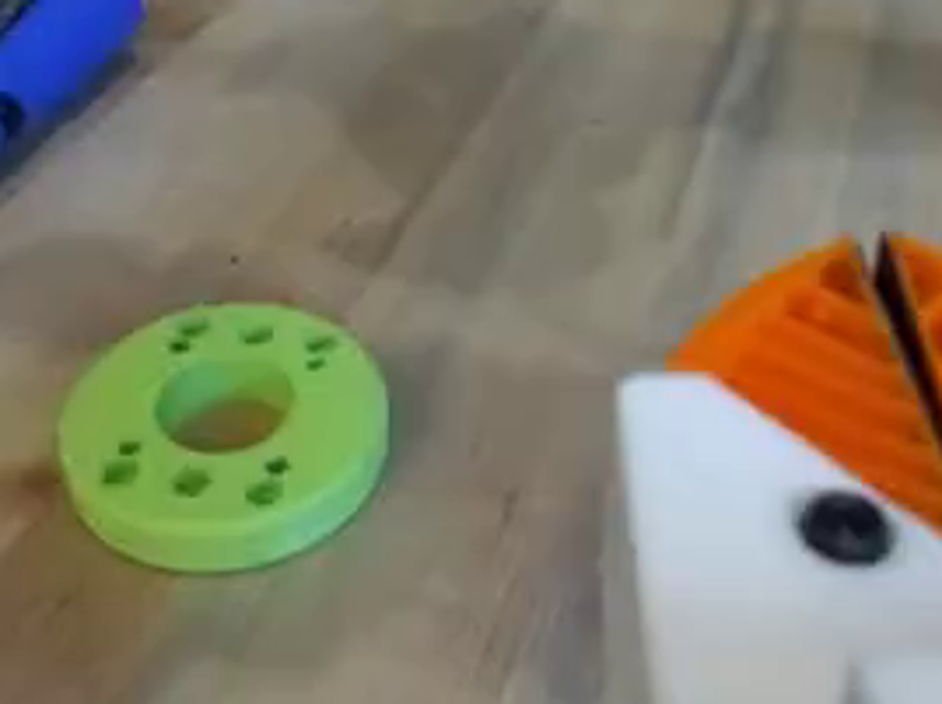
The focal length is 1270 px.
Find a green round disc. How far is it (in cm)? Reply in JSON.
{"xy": [225, 404], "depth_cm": 37.4}
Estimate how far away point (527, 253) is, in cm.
44.9
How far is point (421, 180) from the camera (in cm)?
48.0
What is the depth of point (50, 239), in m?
0.437
